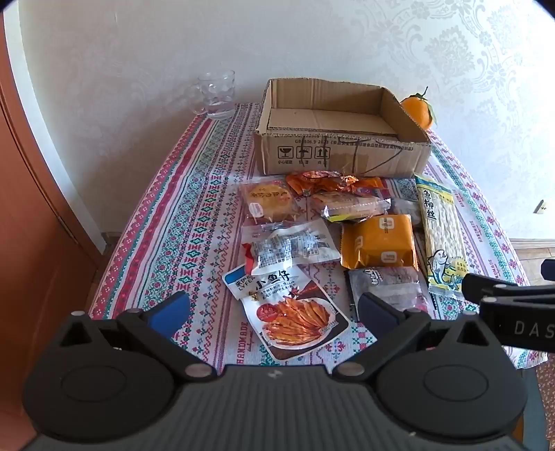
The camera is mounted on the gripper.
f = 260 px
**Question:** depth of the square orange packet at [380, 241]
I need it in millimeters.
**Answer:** 246

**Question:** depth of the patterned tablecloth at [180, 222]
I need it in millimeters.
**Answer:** 314

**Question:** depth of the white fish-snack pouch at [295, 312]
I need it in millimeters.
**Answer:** 224

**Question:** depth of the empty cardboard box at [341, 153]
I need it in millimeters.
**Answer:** 325

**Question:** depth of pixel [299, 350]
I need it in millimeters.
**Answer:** 206

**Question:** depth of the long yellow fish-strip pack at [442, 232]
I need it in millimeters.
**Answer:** 267

